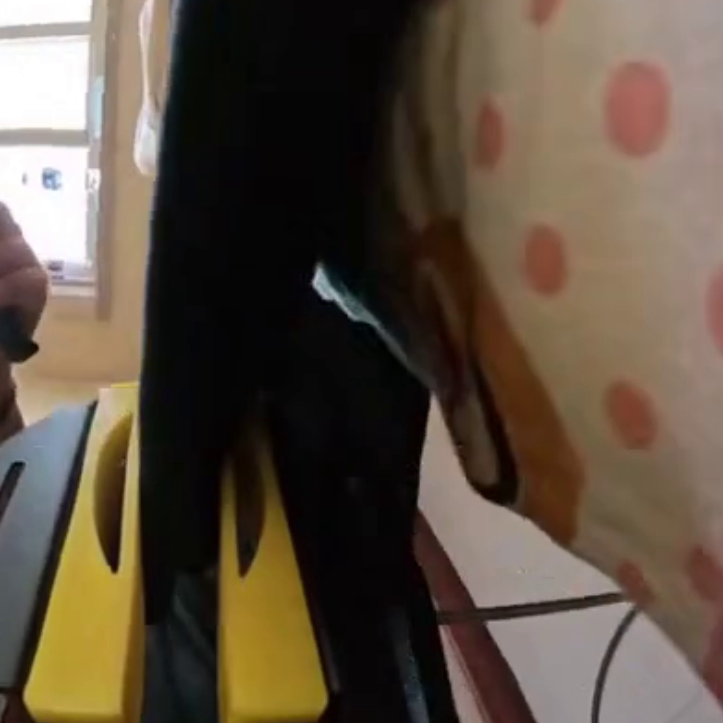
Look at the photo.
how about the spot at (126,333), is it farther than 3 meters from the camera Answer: no
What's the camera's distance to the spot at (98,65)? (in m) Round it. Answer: 1.48 meters
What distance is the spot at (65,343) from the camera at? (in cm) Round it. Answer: 172 centimeters
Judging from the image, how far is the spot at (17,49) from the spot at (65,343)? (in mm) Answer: 1159 millimeters
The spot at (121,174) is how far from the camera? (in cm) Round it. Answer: 161 centimeters
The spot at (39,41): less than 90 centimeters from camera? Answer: no
